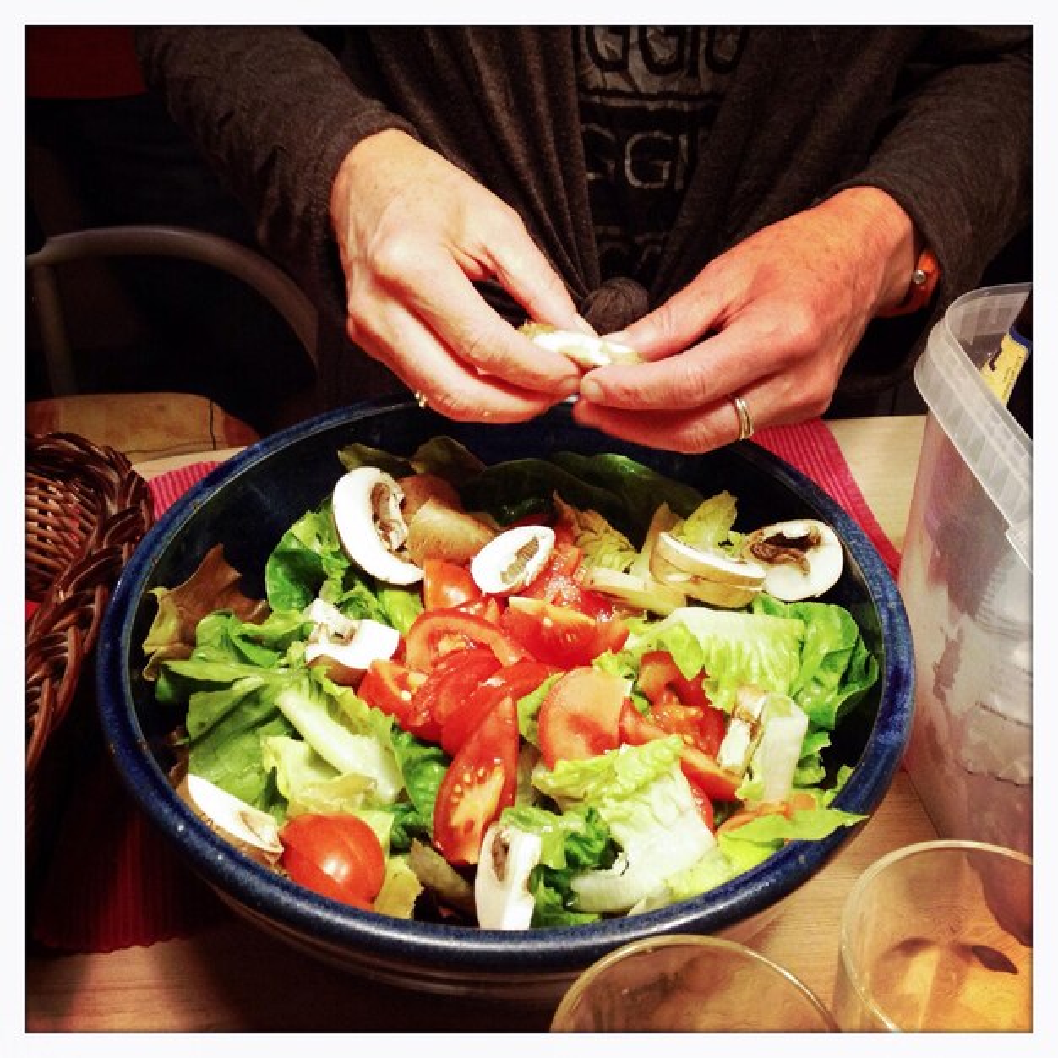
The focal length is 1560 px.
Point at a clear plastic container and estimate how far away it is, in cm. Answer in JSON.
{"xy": [970, 588], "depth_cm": 58.2}
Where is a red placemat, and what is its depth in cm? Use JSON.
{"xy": [152, 879], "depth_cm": 57.7}
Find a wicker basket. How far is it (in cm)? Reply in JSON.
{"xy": [70, 599], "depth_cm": 58.2}
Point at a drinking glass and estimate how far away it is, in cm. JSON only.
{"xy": [690, 992], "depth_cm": 45.5}
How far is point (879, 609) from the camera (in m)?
0.587
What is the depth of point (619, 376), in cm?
59.9
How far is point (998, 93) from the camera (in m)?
0.748
